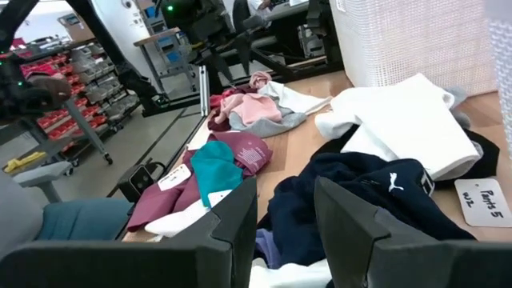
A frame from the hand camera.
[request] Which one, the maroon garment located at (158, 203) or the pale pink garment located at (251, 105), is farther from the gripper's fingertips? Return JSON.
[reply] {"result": "pale pink garment"}
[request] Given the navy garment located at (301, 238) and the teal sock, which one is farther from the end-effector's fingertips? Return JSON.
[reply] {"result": "teal sock"}
